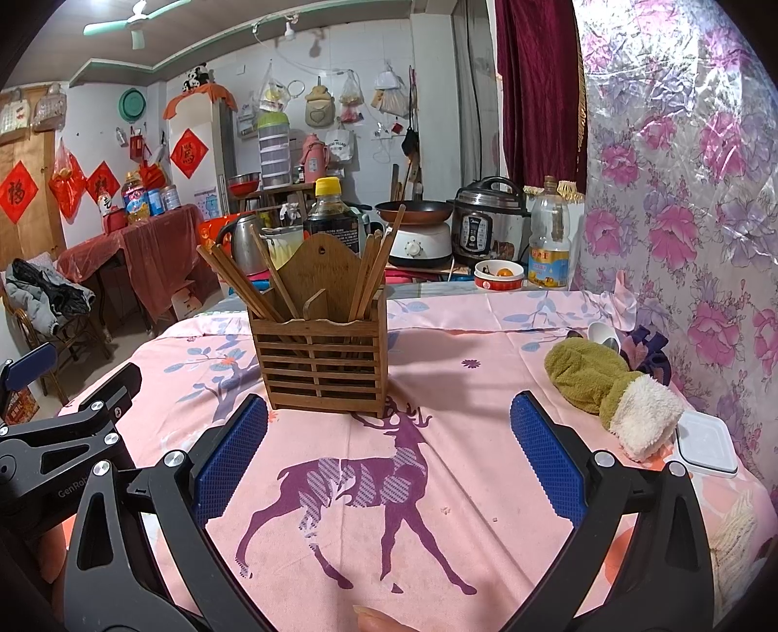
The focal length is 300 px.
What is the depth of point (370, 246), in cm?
24.2
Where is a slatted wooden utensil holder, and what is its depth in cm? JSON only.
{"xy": [317, 363], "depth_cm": 31.2}
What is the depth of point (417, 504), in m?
0.210
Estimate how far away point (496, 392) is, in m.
0.343
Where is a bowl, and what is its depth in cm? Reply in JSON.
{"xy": [485, 279], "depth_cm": 64.0}
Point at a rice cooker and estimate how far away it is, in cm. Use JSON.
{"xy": [490, 222], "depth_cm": 84.1}
